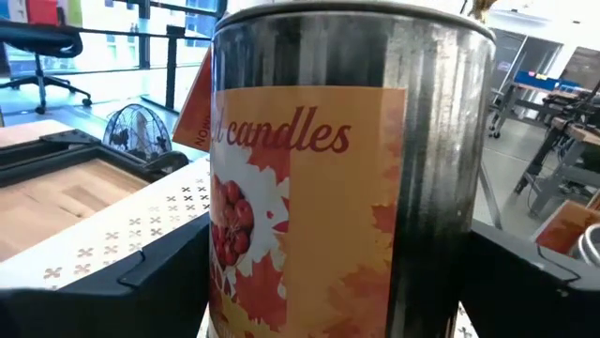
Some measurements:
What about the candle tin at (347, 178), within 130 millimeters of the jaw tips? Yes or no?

yes

